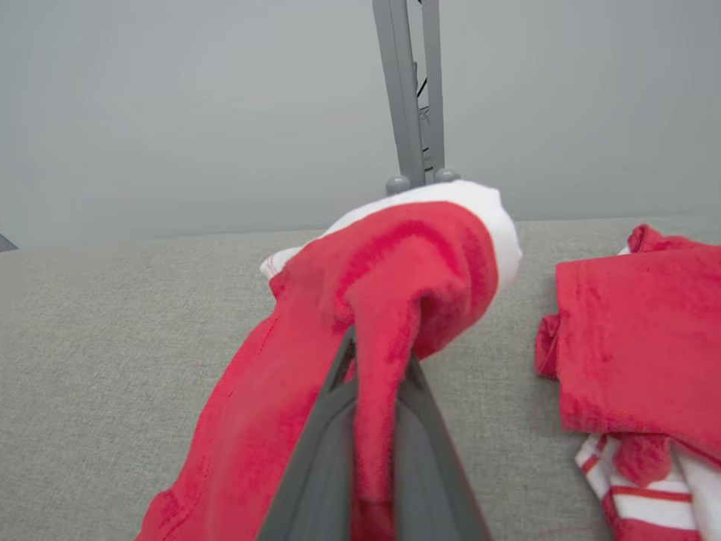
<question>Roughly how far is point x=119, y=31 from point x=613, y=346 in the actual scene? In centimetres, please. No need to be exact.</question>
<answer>63 centimetres</answer>
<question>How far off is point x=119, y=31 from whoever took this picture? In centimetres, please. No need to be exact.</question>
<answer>49 centimetres</answer>
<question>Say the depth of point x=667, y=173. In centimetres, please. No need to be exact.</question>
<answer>50 centimetres</answer>
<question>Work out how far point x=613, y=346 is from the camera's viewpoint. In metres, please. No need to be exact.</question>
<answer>0.16 metres</answer>
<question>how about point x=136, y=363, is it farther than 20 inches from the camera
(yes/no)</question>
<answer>No</answer>
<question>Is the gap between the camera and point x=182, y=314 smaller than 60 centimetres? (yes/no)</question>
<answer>Yes</answer>
